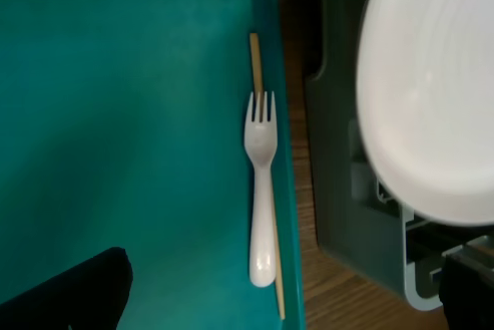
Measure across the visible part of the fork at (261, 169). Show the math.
Physical span ≈ 15.6 cm
Edges: (261, 94), (261, 286)
Span in the image = 286 − 94 = 192 px
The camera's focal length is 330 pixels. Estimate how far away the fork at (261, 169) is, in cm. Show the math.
Depth = focal length × physical span / span in the image = 330 × 15.6 / 192 = 26.8 cm
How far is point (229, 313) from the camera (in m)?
0.265
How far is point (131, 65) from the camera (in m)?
0.217
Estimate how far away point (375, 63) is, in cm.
13.9
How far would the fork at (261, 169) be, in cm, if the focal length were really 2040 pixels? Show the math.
Depth = focal length × physical span / span in the image = 2040 × 15.6 / 192 = 165.8 cm
